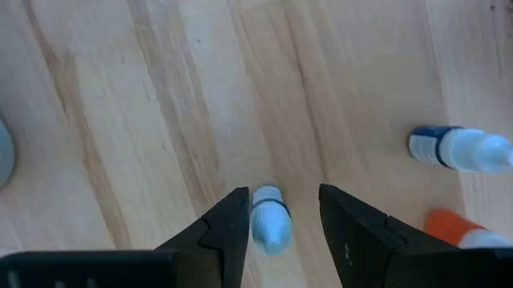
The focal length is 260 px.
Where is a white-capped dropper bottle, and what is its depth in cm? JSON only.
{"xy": [469, 150], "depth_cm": 9.7}
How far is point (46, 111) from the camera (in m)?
0.121
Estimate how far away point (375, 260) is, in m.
0.065
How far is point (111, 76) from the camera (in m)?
0.120
